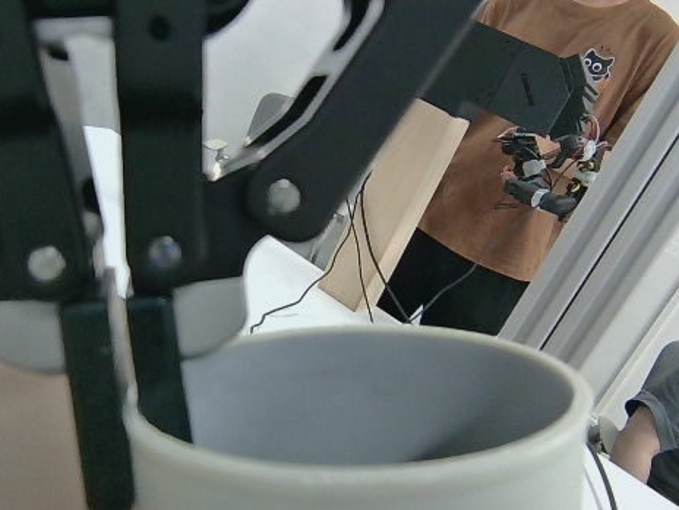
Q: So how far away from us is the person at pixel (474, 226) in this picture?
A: I'd estimate 156.6 cm.
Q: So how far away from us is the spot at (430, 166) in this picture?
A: I'd estimate 120.1 cm.
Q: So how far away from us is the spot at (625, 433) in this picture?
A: I'd estimate 146.7 cm.
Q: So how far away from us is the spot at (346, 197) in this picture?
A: I'd estimate 11.6 cm.
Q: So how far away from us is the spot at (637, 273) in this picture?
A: I'd estimate 46.4 cm.
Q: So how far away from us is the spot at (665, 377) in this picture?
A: I'd estimate 150.6 cm.
